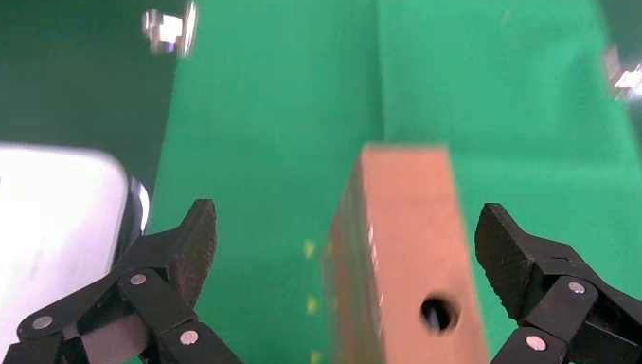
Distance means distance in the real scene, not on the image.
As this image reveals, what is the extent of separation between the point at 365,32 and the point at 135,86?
31.9 centimetres

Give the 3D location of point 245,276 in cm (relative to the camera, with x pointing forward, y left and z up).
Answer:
(43.9, 8.0, -10.1)

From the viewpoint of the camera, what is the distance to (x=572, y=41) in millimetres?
571

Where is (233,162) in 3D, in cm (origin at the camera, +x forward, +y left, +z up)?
(49.2, 10.4, 2.3)

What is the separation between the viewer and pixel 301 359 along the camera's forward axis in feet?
1.344

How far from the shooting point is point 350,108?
1.713 feet

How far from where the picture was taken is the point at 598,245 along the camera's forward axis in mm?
455

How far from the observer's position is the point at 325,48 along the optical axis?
0.559m

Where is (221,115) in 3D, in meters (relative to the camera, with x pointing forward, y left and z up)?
(0.520, 0.125, 0.084)

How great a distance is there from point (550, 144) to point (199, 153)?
1.407ft

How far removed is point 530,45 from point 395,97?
0.212 m

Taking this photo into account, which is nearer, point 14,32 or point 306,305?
point 306,305

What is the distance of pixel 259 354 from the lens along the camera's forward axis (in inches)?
16.18

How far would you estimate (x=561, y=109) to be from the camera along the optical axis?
0.525 meters

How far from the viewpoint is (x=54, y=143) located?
0.525 meters

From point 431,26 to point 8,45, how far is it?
0.595 m

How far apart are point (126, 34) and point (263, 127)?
259 mm

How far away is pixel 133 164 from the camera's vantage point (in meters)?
0.508

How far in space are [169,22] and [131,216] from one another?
28.7 cm
